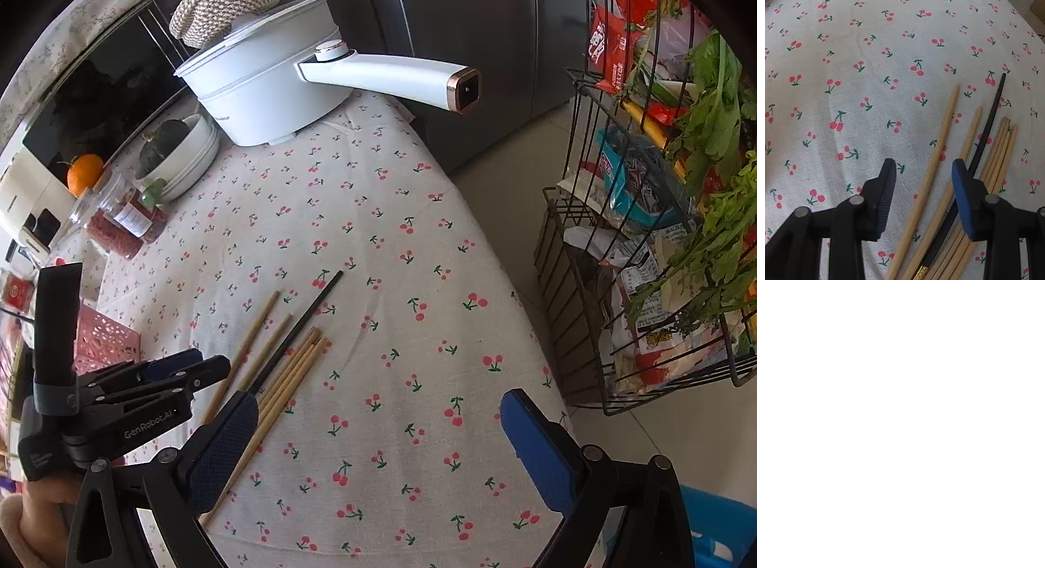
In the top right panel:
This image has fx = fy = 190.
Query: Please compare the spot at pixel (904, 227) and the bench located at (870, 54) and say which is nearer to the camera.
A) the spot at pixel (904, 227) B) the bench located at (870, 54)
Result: A
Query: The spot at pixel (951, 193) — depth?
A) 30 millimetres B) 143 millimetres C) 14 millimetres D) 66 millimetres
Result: B
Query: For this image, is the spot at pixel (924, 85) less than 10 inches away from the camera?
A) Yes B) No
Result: A
